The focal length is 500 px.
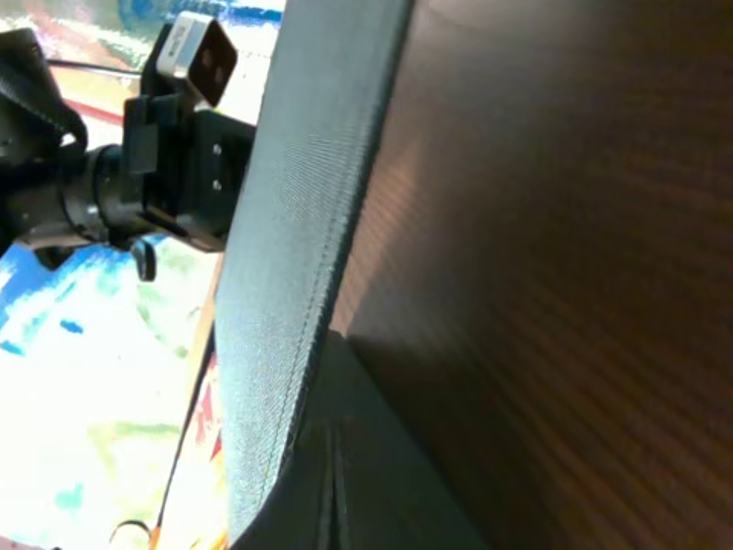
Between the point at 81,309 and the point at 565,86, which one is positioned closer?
the point at 565,86

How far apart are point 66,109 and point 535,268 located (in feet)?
0.896

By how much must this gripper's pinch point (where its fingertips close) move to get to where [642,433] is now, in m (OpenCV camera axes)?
(0.075, 0.004, 0.032)

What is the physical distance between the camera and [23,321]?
1.214 m

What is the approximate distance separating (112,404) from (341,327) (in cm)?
129.3

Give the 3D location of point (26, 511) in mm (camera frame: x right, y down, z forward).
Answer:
(-1005, 700, 1380)

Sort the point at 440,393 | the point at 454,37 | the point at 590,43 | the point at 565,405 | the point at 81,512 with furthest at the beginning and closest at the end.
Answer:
1. the point at 81,512
2. the point at 454,37
3. the point at 440,393
4. the point at 590,43
5. the point at 565,405

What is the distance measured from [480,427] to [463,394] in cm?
1.5

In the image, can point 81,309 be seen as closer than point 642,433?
No

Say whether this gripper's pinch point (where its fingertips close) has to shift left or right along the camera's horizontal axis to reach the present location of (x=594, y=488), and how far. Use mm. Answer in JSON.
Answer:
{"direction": "right", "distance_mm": 67}

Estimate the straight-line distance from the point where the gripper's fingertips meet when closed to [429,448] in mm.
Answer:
116

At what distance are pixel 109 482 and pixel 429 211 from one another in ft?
5.149

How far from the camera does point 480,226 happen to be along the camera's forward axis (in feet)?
0.679

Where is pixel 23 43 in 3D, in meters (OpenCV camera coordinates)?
(-0.188, -0.127, 0.255)

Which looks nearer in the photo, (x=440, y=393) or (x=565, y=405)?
(x=565, y=405)

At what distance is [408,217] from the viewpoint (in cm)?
26.5

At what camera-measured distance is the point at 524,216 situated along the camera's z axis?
0.606 ft

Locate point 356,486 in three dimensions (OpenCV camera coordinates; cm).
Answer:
(-0.1, 2.9, 6.9)

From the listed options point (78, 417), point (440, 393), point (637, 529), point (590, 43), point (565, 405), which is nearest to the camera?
point (637, 529)

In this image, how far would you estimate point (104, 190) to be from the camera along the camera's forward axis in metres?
0.272

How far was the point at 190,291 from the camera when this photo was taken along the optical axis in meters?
1.298

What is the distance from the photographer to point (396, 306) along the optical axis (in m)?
0.255

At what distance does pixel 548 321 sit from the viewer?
0.532 ft

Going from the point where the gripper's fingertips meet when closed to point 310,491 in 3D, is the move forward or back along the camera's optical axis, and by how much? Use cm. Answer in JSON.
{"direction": "back", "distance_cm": 2.7}

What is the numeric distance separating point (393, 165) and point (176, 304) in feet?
3.741

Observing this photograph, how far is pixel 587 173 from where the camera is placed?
0.534 feet

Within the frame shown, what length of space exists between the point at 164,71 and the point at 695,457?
0.989ft
